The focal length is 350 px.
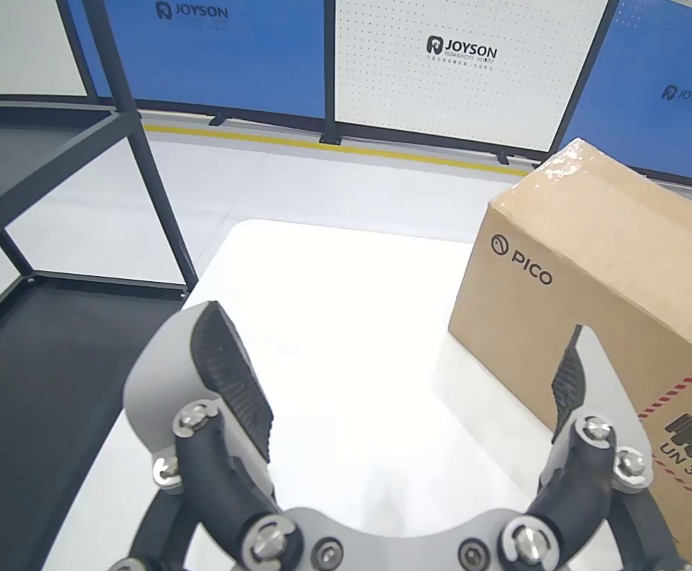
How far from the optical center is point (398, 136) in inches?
92.62

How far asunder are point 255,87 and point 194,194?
2.974ft

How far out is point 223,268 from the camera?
46.3 cm

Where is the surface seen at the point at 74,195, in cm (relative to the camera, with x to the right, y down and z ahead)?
(-125.6, -41.3, 178.1)

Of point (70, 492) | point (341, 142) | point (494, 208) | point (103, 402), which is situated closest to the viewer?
point (494, 208)

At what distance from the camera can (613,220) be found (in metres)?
0.24

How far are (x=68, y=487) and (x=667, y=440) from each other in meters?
0.70

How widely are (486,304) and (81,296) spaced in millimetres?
801

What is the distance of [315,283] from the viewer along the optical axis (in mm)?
447

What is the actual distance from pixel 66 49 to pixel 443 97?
224.6 cm

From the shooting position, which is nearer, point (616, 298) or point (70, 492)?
point (616, 298)

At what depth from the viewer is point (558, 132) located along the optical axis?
2159 mm

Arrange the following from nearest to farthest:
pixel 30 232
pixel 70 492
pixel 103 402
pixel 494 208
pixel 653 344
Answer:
pixel 653 344 < pixel 494 208 < pixel 70 492 < pixel 103 402 < pixel 30 232

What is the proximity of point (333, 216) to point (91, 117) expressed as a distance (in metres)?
1.28

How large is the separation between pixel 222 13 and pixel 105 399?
7.331ft

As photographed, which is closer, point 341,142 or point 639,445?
point 639,445

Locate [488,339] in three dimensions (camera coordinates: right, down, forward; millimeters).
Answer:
(144, 54, 334)

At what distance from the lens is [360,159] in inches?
88.73

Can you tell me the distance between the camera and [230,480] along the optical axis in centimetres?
7.1

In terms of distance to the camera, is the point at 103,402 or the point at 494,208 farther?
the point at 103,402

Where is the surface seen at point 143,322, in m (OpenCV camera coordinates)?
(-0.387, 0.071, 0.716)

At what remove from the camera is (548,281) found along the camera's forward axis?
0.824 ft

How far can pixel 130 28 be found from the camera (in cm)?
215.6
